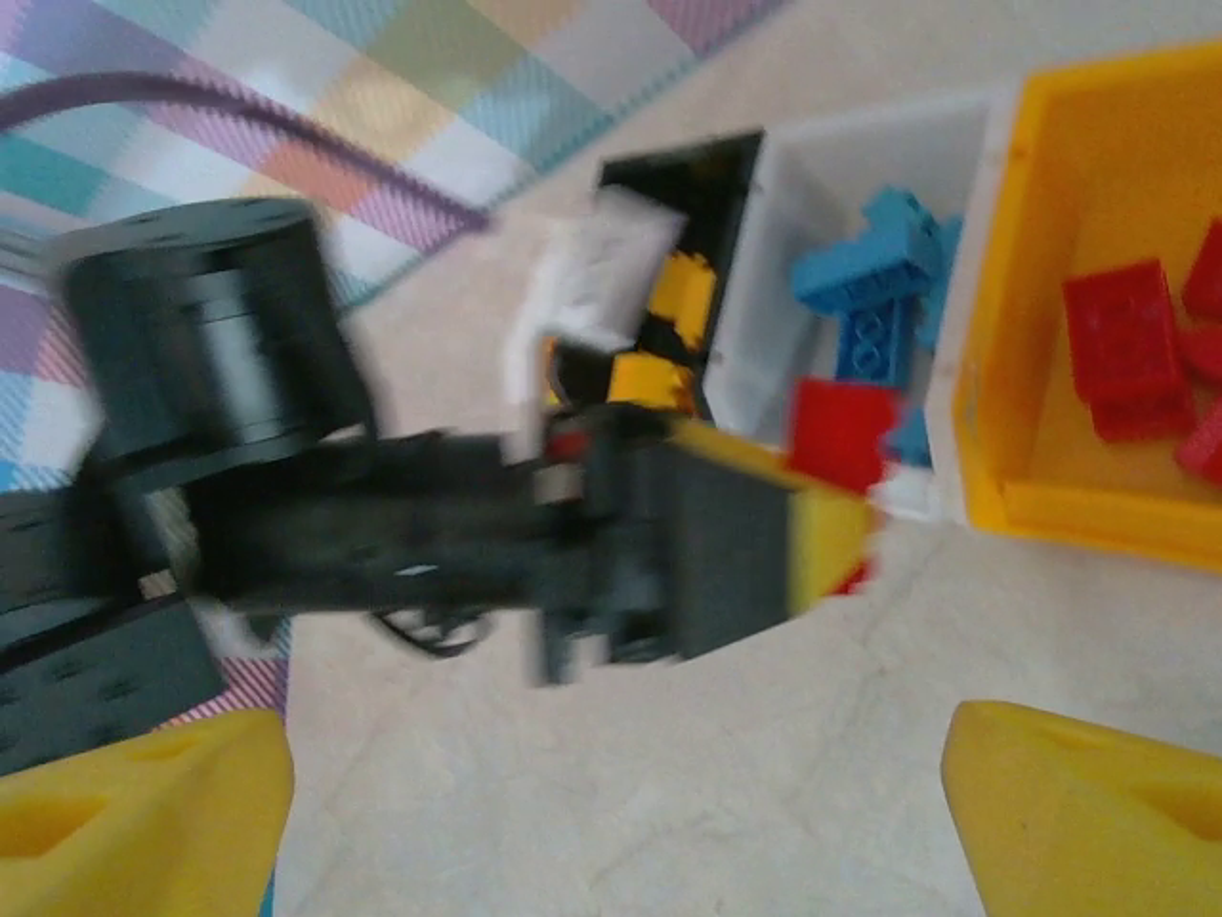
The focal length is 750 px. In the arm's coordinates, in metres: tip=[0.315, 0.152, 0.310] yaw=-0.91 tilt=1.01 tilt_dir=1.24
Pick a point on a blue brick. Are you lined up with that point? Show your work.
Blue brick: pixel (875, 335)
Going straight down, the gripper lands at: (1094, 721)
Gap right in the picture ≈ -0.057 m
Gap up in the picture ≈ 0.186 m
Picture right, in the arm's axes = (cos(yaw), sin(yaw)) = (cos(-0.91), sin(-0.91)) = (0.614, -0.790)
Picture up, in the arm's axes = (-sin(yaw), cos(yaw)) = (0.790, 0.614)
Move = gap right × picture right + gap up × picture up = -0.057 × (0.614, -0.790) + 0.186 × (0.790, 0.614) = (0.112, 0.159) m
New position = tip + move = (0.315, 0.152) + (0.112, 0.159) = (0.427, 0.311) m
Length of the move = √(0.112² + 0.159²) = 0.194 m
Lined up (within 0.02 m)? 0.194 ≥ 0.02, so no
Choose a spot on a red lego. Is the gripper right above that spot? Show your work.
Red lego: pixel (1203, 291)
Going straight down, the gripper lands at: (1094, 721)
Gap right in the picture ≈ 0.072 m
Gap up in the picture ≈ 0.156 m
Picture right, in the arm's axes = (cos(yaw), sin(yaw)) = (cos(-0.91), sin(-0.91)) = (0.614, -0.790)
Picture up, in the arm's axes = (-sin(yaw), cos(yaw)) = (0.790, 0.614)
Move = gap right × picture right + gap up × picture up = 0.072 × (0.614, -0.790) + 0.156 × (0.790, 0.614) = (0.167, 0.039) m
New position = tip + move = (0.315, 0.152) + (0.167, 0.039) = (0.482, 0.191) m
Length of the move = √(0.167² + 0.039²) = 0.171 m
Lined up (within 0.02 m)? 0.171 ≥ 0.02, so no
